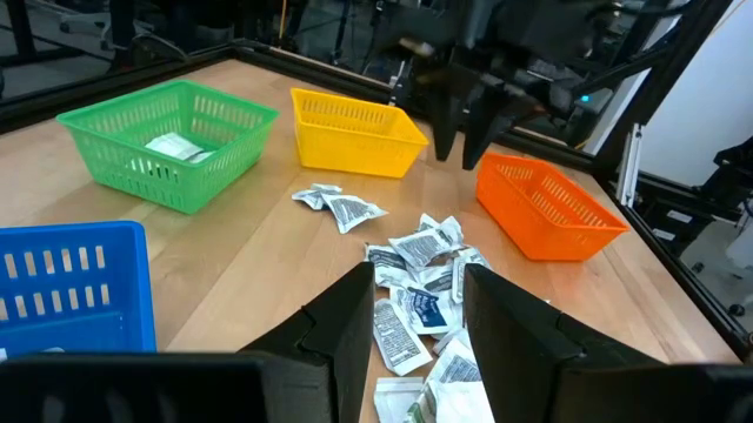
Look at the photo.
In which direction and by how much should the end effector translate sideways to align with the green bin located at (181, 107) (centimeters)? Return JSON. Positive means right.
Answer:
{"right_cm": -22.0}
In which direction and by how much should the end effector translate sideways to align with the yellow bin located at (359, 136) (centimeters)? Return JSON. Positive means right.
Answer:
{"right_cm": -3.3}
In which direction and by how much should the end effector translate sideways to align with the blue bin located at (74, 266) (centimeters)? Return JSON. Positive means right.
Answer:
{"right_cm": -17.0}
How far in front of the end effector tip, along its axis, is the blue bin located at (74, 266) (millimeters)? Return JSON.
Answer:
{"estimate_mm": 79}
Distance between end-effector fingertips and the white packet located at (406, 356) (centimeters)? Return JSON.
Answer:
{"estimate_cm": 15.0}
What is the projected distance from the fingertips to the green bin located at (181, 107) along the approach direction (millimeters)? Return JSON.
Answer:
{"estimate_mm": 315}
